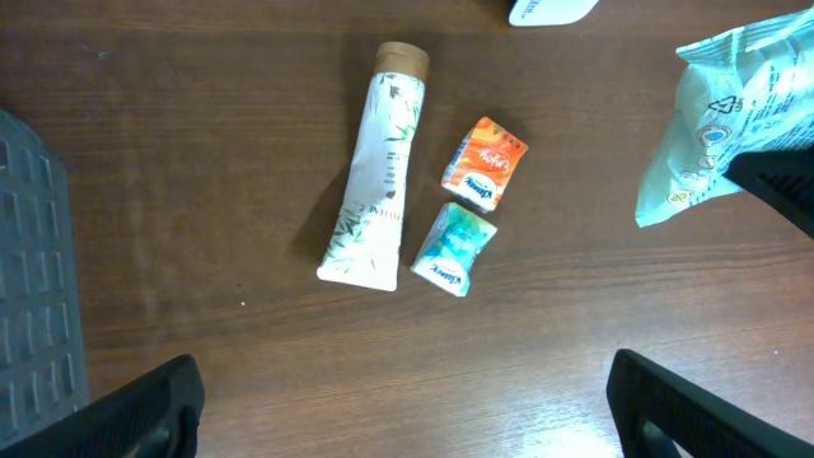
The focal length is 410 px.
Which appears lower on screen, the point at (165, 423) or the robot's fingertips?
the point at (165, 423)
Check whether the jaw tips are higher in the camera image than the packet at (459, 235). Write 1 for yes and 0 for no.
0
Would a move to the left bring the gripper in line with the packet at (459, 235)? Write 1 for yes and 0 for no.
0
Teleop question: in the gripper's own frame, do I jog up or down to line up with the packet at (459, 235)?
down
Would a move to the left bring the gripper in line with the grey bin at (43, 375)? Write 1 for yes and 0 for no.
1
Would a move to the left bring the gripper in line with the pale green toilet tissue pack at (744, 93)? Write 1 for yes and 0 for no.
0
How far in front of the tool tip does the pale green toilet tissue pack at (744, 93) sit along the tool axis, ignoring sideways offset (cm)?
11.3 centimetres
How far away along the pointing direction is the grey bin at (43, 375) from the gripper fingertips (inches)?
4.9 inches
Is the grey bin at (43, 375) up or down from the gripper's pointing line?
down
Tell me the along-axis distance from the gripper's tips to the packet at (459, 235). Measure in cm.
25.5 centimetres
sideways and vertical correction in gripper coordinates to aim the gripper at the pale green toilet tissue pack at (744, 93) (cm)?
14.5 centimetres to the right, 4.8 centimetres up
